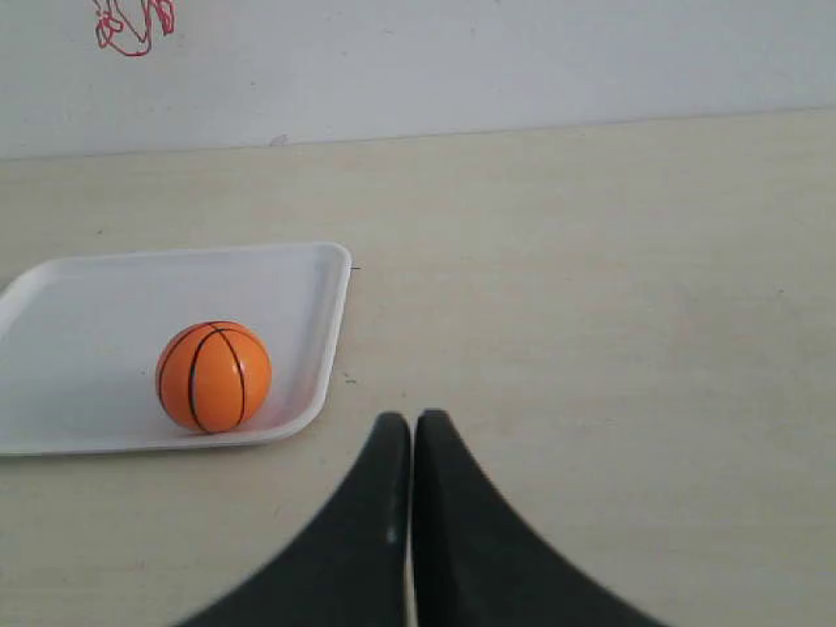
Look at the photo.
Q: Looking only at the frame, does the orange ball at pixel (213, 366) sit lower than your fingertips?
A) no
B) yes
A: A) no
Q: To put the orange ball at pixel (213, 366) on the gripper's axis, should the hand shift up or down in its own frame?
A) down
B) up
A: A) down
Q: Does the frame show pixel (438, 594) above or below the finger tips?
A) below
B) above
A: A) below
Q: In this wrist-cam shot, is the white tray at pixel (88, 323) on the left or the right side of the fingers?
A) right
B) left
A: B) left
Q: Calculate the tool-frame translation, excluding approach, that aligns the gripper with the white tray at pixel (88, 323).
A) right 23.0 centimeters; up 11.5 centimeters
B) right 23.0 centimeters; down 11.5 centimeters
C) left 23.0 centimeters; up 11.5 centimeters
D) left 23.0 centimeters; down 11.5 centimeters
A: D) left 23.0 centimeters; down 11.5 centimeters
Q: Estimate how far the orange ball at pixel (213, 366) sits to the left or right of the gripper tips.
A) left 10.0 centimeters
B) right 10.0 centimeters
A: A) left 10.0 centimeters
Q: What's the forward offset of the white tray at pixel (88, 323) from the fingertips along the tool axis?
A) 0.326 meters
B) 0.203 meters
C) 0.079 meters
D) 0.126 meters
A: A) 0.326 meters
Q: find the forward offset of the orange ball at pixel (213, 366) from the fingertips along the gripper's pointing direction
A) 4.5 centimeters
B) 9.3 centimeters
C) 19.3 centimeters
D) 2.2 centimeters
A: C) 19.3 centimeters
